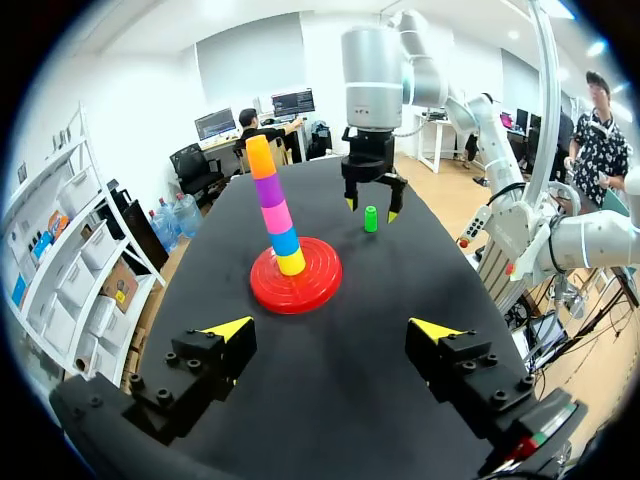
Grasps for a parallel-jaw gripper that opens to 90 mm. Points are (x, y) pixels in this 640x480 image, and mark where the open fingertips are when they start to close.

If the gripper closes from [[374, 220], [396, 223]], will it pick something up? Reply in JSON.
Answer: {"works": false, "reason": "finger_hits_object"}

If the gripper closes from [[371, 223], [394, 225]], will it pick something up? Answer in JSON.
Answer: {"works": false, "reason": "finger_hits_object"}

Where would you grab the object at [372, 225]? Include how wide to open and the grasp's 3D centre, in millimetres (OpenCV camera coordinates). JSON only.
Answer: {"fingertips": [[360, 222], [381, 219]], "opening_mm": 48, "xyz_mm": [90, -51, 457]}

